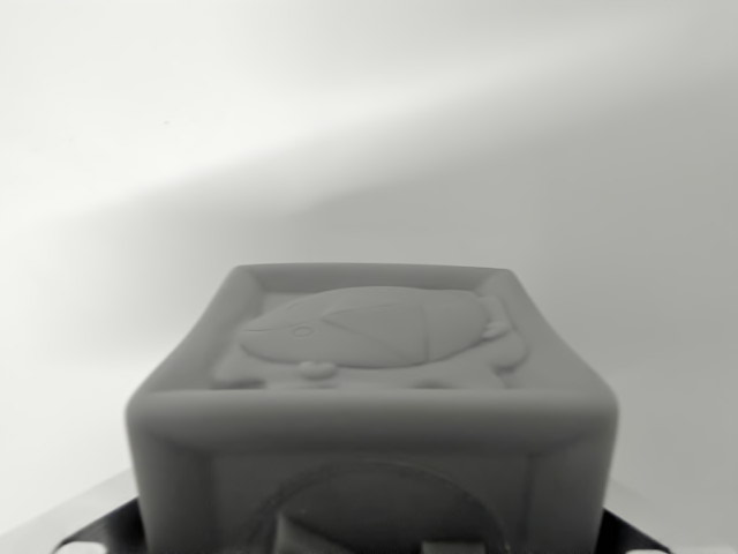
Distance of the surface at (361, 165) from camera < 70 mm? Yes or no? No
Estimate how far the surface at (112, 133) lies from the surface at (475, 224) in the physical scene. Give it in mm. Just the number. 89
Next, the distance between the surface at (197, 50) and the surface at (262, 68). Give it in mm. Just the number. 15
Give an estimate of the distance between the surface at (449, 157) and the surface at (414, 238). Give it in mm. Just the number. 21
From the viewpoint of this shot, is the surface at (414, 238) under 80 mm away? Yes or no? No
